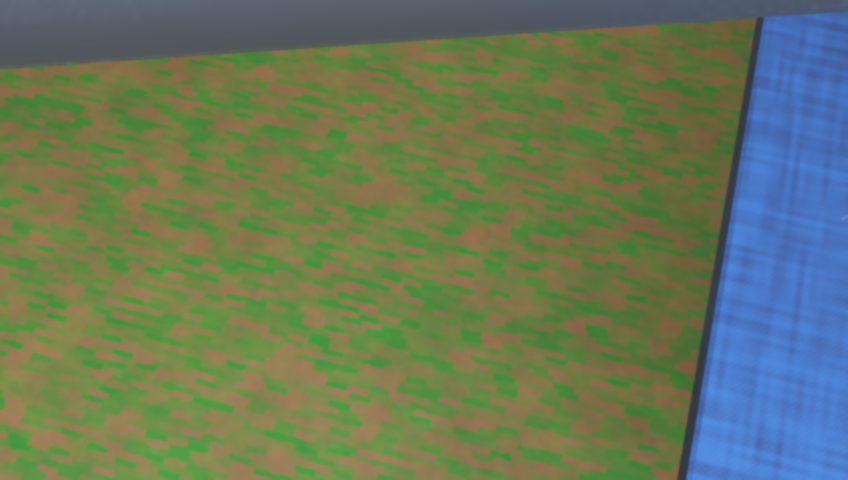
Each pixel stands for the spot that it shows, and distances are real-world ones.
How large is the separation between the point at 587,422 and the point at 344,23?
4.269 feet

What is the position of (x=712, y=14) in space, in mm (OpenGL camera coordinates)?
(42, 33, -160)

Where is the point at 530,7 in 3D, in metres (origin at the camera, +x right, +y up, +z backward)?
(0.016, 0.035, -0.166)

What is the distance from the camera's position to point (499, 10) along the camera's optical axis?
0.552ft

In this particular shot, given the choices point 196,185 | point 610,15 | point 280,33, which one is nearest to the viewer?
point 610,15

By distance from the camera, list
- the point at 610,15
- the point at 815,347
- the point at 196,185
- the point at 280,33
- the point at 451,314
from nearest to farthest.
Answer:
the point at 610,15, the point at 280,33, the point at 815,347, the point at 451,314, the point at 196,185

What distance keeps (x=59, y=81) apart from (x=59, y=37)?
1606 mm

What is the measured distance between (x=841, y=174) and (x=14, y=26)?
407mm

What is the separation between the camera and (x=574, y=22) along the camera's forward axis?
168mm

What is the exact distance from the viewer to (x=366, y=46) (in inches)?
68.83

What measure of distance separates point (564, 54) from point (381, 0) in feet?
5.26

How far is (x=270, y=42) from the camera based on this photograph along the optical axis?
19.1 centimetres

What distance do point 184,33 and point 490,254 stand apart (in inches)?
54.08

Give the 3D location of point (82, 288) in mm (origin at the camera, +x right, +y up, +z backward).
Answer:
(-472, -67, -1533)

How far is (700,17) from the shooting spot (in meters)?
0.16

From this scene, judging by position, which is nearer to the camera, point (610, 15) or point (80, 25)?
point (610, 15)

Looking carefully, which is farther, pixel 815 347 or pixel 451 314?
pixel 451 314

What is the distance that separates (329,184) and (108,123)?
356mm

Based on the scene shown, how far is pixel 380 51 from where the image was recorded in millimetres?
1743

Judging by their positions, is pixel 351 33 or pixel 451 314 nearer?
pixel 351 33

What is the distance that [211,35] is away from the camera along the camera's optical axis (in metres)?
0.19

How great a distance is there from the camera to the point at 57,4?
19.5 centimetres

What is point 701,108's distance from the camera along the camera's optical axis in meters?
1.69
